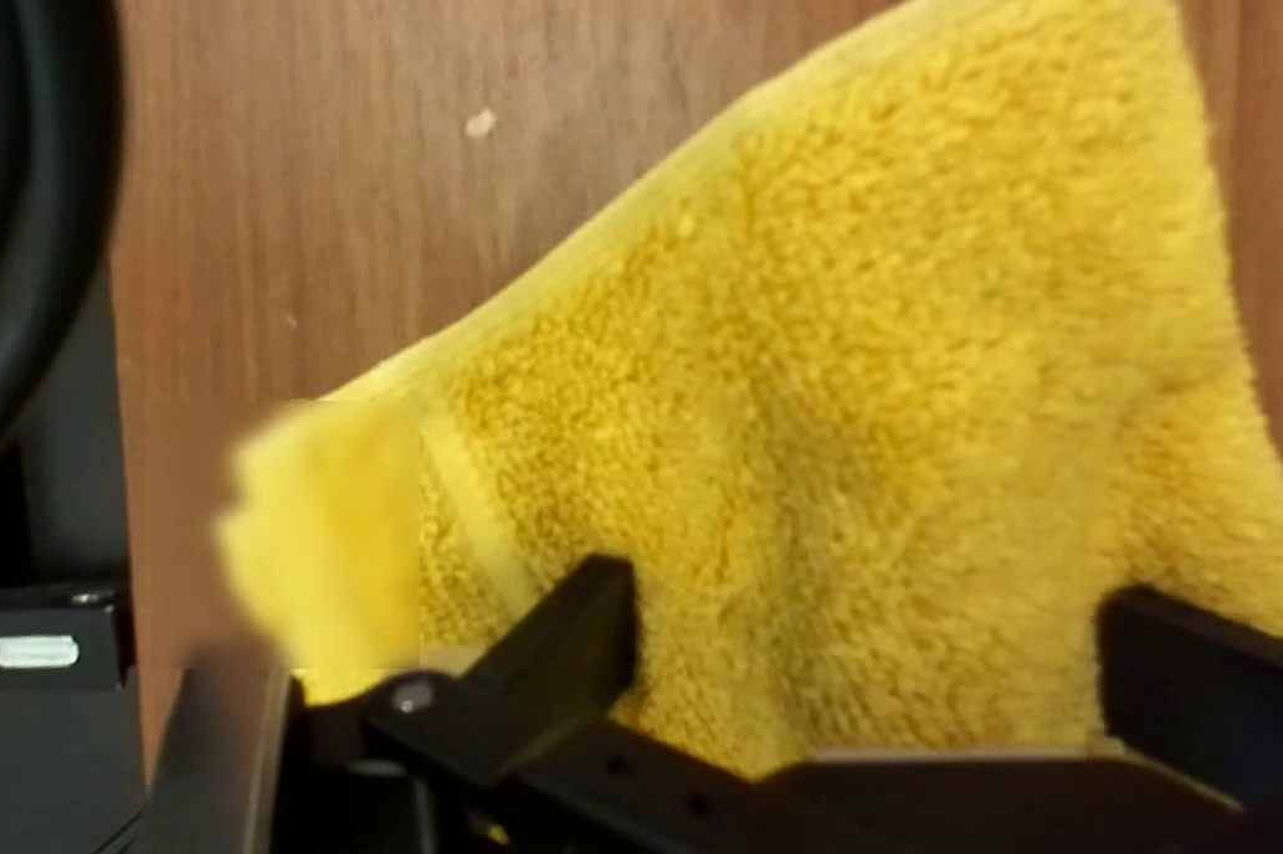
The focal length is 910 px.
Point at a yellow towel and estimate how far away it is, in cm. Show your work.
Location: (855, 389)
Opposite edges: (260, 621), (1231, 302)
Size in pixels = √((1231 − 260)² + (621 − 302)²) = 1022 px
Real size ≈ 16.5 cm
Depth = focal length × real size ÷ size in pixels = 910 × 16.5 ÷ 1022 = 14.7 cm
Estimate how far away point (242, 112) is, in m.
0.16
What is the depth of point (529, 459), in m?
0.15
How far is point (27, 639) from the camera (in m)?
0.19
